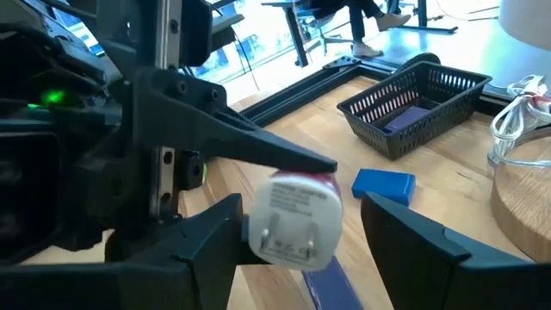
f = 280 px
From this vantage point, how far off is the blue block? Answer: 0.307 m.
the red plug broader than 0.02 m
Write 1 for yes and 0 for no. Answer: 1
Where along the depth axis is the red plug, counting from the camera? Answer: 0.089 m.
